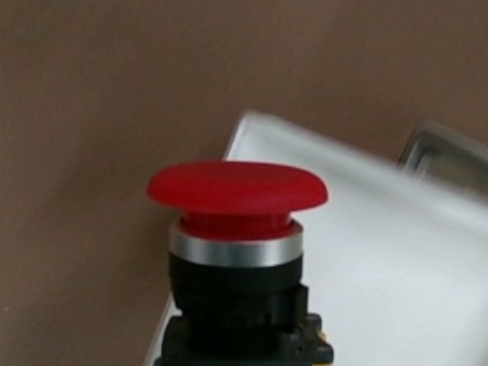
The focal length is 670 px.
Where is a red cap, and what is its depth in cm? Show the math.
Position in the image: (231, 200)
Edges: (158, 201), (323, 201)
Size in pixels = 323 − 158 = 165 px
True size ≈ 3.4 cm
Distance = focal length × true size / size in pixels = 670 × 3.4 / 165 = 13.8 cm
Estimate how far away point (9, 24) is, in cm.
38.2
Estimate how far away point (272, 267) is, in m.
0.134
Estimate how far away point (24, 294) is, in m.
0.433
